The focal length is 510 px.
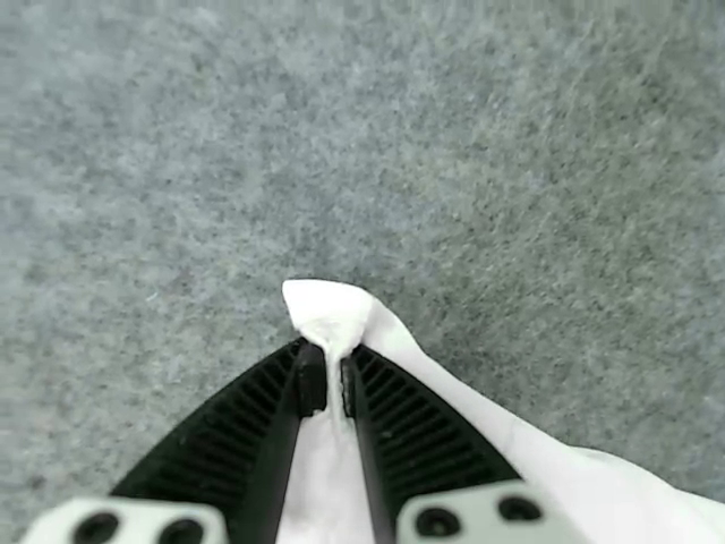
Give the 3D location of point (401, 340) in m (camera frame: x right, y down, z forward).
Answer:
(0.012, 0.018, 0.122)

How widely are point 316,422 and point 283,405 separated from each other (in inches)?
0.91

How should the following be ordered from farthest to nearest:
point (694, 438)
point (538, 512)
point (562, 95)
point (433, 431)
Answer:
point (694, 438) → point (562, 95) → point (433, 431) → point (538, 512)

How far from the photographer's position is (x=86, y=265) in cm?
11.0

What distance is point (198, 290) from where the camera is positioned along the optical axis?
11.4cm

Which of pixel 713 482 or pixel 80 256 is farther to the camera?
pixel 713 482

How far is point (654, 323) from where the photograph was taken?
129mm

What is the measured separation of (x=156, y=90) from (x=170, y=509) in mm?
77

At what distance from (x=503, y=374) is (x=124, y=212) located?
3.75 inches

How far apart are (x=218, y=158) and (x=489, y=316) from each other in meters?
0.07

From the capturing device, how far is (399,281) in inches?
4.69

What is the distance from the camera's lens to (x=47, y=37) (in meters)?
0.10

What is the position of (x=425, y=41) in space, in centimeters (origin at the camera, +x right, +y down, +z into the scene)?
(1.6, -4.7, 10.8)

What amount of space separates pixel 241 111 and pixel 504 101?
5.6 cm

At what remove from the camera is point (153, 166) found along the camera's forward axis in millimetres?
107

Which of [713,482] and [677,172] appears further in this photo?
[713,482]

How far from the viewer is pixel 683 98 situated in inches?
4.59

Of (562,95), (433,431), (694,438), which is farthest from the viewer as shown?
(694,438)

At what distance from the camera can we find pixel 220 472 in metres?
0.09

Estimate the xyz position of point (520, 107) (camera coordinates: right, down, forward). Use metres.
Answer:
(0.037, -0.035, 0.113)

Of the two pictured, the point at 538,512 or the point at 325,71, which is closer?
the point at 538,512

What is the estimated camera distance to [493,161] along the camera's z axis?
115 millimetres

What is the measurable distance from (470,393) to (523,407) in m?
0.01
